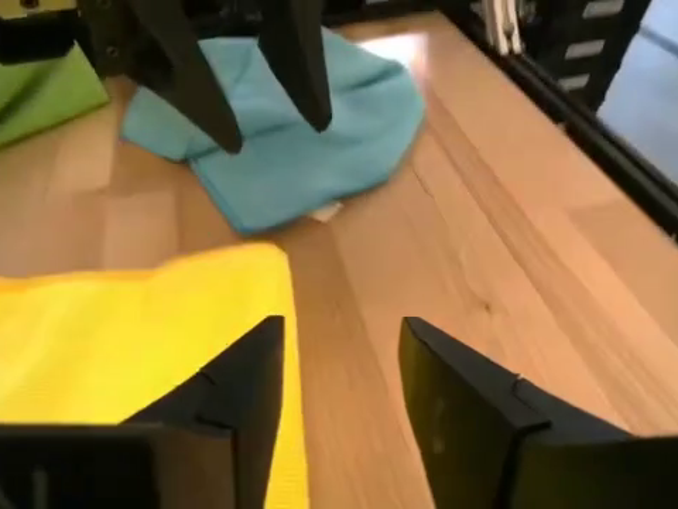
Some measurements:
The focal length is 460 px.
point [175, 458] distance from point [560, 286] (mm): 250
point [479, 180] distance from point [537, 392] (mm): 256
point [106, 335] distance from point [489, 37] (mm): 399
